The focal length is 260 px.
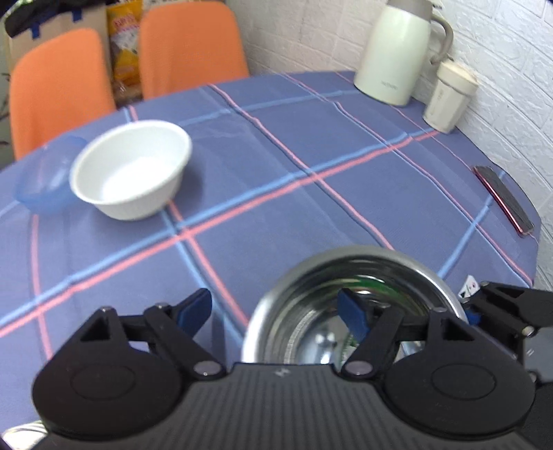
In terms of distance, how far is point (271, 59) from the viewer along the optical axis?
0.86 meters

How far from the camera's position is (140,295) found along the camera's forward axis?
0.547 ft

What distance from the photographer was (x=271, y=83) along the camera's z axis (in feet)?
1.39

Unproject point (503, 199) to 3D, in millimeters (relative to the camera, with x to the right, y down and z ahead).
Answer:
(374, -52, 320)

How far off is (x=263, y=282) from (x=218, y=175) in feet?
0.41

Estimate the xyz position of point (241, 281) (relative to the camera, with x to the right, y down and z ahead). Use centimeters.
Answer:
(-3.3, 3.9, 18.9)

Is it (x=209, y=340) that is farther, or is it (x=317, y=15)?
(x=317, y=15)

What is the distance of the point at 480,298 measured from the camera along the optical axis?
0.14 metres

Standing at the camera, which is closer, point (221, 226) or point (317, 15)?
point (221, 226)

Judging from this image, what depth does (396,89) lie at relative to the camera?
0.43 m

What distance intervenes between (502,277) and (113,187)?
451 millimetres

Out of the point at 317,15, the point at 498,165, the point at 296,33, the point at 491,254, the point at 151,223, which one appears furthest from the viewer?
the point at 296,33

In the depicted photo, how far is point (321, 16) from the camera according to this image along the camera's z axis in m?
0.58

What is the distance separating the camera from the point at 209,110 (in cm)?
33.4

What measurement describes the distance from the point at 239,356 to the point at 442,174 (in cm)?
36.0

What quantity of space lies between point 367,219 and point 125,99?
1.02m

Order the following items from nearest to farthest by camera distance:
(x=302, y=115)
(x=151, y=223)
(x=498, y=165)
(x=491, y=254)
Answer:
(x=151, y=223) < (x=491, y=254) < (x=302, y=115) < (x=498, y=165)

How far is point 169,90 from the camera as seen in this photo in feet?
2.21

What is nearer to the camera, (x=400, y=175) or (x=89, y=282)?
(x=89, y=282)

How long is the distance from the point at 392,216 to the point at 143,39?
829 mm

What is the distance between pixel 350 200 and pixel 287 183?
0.07 meters

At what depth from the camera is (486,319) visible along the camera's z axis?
0.12m

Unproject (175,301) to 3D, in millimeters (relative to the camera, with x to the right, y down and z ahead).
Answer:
(-80, 52, 170)
